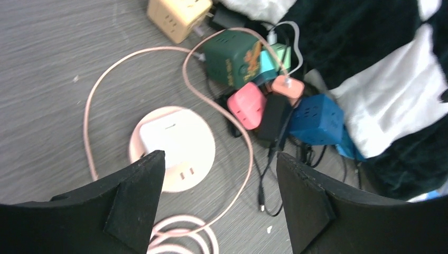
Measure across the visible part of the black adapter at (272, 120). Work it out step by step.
Actual size ≈ 3.5 cm
Edge pixels: (262, 117), (286, 124)
Size in pixels = √((286 − 262)² + (124 − 117)²) = 25 px
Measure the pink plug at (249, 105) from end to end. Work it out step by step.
Actual size ≈ 5.2 cm
Edge pixels: (237, 91), (261, 119)
Size in pixels = √((261 − 237)² + (119 − 91)²) = 37 px
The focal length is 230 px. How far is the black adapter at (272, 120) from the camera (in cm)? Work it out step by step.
Depth = focal length × actual size / size in pixels = 230 × 3.5 / 25 = 32.2 cm
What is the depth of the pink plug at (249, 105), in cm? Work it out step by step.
Depth = focal length × actual size / size in pixels = 230 × 5.2 / 37 = 32.3 cm
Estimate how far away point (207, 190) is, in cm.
30.3
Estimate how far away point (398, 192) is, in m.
0.390
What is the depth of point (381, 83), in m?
0.324
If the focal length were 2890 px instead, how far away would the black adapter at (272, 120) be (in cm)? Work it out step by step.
Depth = focal length × actual size / size in pixels = 2890 × 3.5 / 25 = 404.6 cm
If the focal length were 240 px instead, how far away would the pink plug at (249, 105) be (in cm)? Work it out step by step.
Depth = focal length × actual size / size in pixels = 240 × 5.2 / 37 = 33.7 cm
